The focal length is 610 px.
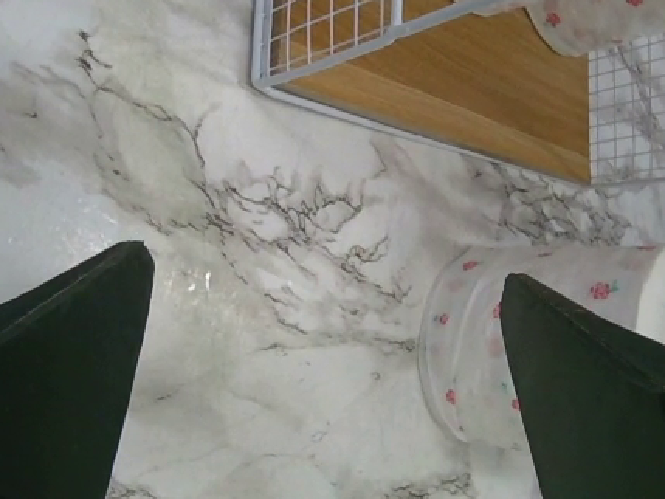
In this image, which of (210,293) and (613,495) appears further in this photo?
(210,293)

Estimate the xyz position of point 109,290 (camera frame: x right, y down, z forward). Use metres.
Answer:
(-0.047, 0.009, 0.129)

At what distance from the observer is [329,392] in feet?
0.944

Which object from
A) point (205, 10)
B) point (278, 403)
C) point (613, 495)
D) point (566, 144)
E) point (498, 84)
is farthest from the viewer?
point (566, 144)

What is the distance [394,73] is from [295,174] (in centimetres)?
7.7

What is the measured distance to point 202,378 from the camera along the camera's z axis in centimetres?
24.3

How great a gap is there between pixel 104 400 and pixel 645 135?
1.858 ft

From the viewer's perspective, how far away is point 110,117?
0.218 metres

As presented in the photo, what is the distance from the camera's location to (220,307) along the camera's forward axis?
0.818ft

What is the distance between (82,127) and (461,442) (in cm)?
26.5

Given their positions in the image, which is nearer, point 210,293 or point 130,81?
point 130,81

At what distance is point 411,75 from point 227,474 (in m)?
0.208

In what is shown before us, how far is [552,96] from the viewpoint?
410 millimetres

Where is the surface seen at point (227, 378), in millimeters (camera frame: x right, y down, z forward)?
(-43, 52, 251)

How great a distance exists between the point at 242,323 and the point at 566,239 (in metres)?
0.287

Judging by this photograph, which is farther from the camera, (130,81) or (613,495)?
(130,81)

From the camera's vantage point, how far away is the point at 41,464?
3.94 inches

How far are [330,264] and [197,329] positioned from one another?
75 mm

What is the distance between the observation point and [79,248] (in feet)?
0.694

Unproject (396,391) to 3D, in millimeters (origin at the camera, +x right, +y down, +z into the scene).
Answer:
(33, 73, 319)

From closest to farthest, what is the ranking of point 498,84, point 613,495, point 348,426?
point 613,495, point 348,426, point 498,84

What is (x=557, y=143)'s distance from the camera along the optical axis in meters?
0.414

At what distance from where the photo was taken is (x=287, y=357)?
272 mm
